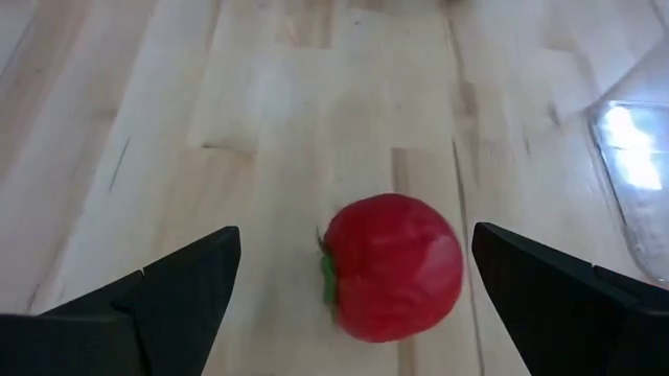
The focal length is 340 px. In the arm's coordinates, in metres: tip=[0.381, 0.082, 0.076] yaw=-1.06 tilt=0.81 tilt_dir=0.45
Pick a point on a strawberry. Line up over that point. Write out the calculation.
Strawberry: pixel (392, 265)
Going straight down, the gripper lands at: (354, 264)
Gap right in the image: about 0.015 m
Gap up in the image: about 0.000 m
Image right, in the arm's axes = (cos(yaw), sin(yaw)) = (cos(-1.06), sin(-1.06)) = (0.489, -0.872)
Image up, in the arm's axes = (-sin(yaw), cos(yaw)) = (0.872, 0.489)
Move = gap right * image right + gap up * image up = 0.015 * (0.489, -0.872) + 0.000 * (0.872, 0.489) = (0.007, -0.013) m
Goal = tip + move = (0.381, 0.082) + (0.007, -0.013) = (0.388, 0.069) m
Length of the move = sqrt(0.007^2 + (-0.013)^2) = 0.015 m
Lined up to begin with (within 0.02 m)? 0.015 < 0.02, so yes
